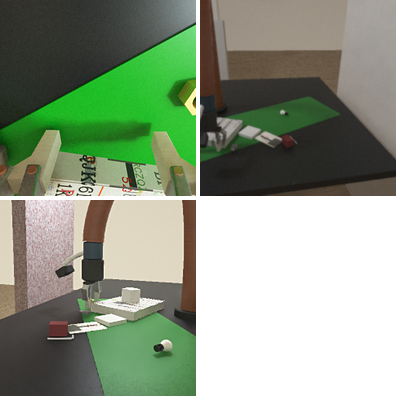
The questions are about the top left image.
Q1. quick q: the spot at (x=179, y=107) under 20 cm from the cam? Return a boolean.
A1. True

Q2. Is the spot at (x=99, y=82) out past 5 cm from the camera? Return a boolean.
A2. True

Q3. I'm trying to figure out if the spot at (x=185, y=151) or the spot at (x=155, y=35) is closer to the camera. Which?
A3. The spot at (x=155, y=35)

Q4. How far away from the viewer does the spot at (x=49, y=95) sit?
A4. 11 cm

